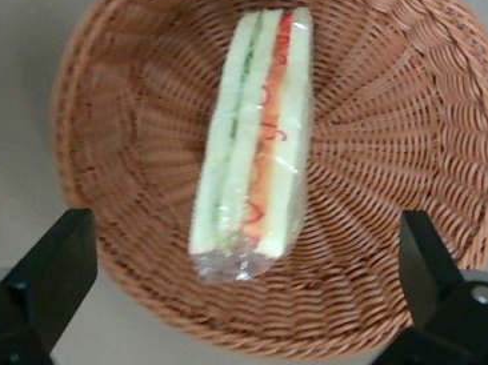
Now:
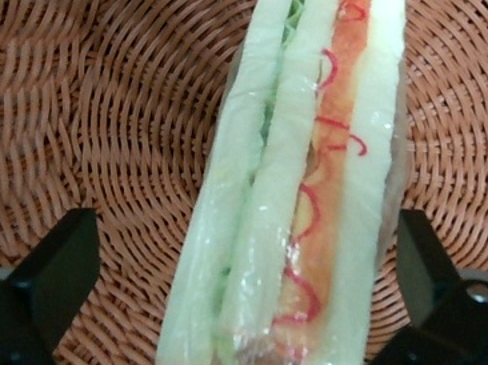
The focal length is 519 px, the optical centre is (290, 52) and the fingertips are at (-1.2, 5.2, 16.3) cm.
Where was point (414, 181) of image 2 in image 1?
[345, 149]
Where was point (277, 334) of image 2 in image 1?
[244, 230]
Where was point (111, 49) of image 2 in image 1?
[149, 91]
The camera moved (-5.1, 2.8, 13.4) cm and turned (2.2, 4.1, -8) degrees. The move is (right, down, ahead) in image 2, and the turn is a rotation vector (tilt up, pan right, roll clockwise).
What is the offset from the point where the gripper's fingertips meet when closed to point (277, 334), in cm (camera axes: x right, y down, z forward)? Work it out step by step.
Same point in image 1: (244, 230)
Lens distortion: small
With the camera's turn undone = (244, 230) rotated by (-2.2, -4.1, 8) degrees = (179, 244)
Disparity in x = 179 − 277 = -98 px
Pixels from centre = 179 − 290 = -111 px
Depth = (focal length × move right − pixels from centre × move ahead) / disparity = (519 × (-5.1) − (-111) × 13.4) / (-98) = (-2646.9 − (-1487.4)) / (-98) = -1159.5 / (-98) = 11.8 cm
Right of the camera = (x − centre x) × depth / focal length = (277 − 290) × 11.8 / 519 = -0.3 cm
Down from the camera = (y − centre y) × depth / focal length = (334 − 52) × 11.8 / 519 = 6.4 cm
Offset = (right, down, depth) − fingertips = (-0.3, 6.4, 11.8) − (-1.2, 5.2, 16.3) = (0.9, 1.2, -4.5) cm
If I closed now, would that point be between the fingertips? maybe
